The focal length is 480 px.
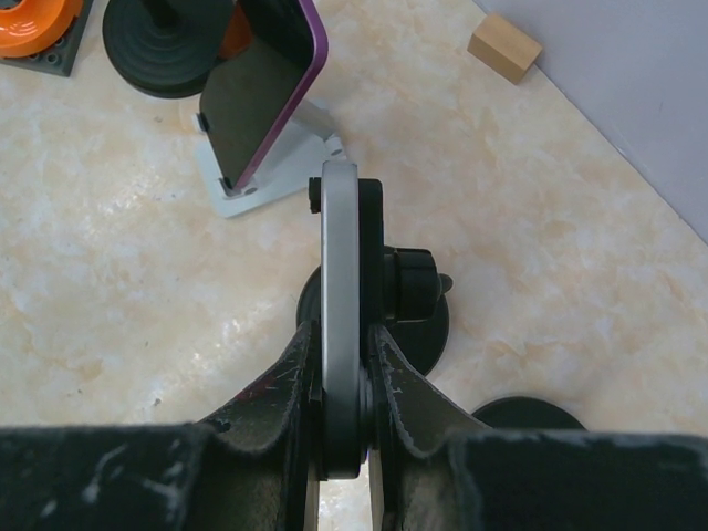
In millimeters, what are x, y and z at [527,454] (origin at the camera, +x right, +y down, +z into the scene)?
(12, 13, 33)

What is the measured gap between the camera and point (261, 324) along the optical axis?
0.366 meters

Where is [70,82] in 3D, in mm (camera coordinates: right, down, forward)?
(-235, -151, 396)

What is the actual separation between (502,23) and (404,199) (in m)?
0.155

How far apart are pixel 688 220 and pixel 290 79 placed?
324 mm

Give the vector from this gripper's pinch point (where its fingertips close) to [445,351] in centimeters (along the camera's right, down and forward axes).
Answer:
(7.1, 4.3, 21.1)

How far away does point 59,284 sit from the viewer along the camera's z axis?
37.4 centimetres

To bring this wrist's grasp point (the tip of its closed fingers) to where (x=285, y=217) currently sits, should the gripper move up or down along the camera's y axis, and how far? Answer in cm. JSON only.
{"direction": "up", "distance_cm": 5.9}

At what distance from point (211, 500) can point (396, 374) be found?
0.212 ft

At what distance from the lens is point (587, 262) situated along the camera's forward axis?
366mm

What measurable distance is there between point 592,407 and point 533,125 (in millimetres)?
223

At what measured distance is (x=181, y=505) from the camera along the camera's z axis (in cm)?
3.2

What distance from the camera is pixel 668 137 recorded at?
1.083 feet

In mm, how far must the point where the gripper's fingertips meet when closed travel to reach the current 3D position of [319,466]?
55

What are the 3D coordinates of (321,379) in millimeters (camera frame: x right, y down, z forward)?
(-7, 25, 105)

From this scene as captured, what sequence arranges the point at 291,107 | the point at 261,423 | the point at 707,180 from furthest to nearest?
the point at 707,180, the point at 291,107, the point at 261,423

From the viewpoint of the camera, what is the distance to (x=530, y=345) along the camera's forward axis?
0.358 m

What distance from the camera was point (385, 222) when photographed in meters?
0.374

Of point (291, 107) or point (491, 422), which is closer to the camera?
point (291, 107)

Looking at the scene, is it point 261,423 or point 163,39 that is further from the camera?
point 163,39

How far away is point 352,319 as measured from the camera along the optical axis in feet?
0.341

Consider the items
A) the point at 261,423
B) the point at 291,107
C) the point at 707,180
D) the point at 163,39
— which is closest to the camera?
the point at 261,423

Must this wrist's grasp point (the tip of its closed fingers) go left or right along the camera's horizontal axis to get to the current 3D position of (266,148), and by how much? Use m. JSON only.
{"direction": "left", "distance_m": 0.050}

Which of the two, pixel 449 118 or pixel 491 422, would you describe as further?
pixel 449 118

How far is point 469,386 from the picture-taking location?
0.356 m

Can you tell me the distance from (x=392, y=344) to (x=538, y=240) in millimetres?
283

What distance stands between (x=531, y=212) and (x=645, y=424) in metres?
0.179
